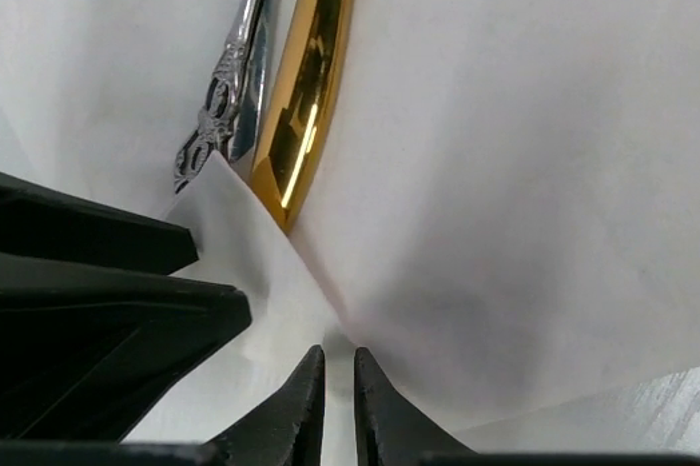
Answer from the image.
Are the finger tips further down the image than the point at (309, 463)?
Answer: no
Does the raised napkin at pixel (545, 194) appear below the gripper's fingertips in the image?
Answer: no
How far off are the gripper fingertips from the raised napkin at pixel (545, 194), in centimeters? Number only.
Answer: 7.1
